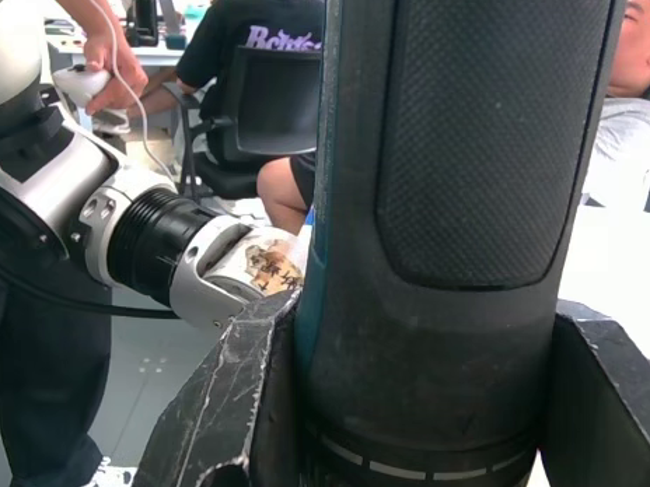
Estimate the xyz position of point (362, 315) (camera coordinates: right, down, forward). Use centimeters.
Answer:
(0.5, 0.9, 6.9)

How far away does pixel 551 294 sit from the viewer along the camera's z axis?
69mm

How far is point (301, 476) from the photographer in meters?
0.083

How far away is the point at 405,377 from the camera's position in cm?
6.9

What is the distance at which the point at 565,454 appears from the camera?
0.241 feet

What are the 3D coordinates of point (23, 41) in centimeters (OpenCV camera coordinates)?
(-13.1, -8.8, 24.8)

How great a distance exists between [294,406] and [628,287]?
481mm

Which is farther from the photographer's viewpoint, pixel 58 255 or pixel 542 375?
pixel 58 255

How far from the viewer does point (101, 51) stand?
74.1 centimetres

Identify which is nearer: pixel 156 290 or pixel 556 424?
pixel 556 424

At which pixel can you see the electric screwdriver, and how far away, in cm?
(469, 195), 6.1 cm

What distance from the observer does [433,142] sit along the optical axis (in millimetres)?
60

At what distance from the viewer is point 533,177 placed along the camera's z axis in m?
0.061

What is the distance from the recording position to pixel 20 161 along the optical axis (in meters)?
0.270

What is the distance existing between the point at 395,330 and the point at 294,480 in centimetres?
2.9

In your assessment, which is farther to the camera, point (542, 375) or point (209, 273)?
point (209, 273)

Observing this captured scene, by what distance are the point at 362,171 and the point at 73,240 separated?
250mm

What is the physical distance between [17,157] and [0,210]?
0.026 m
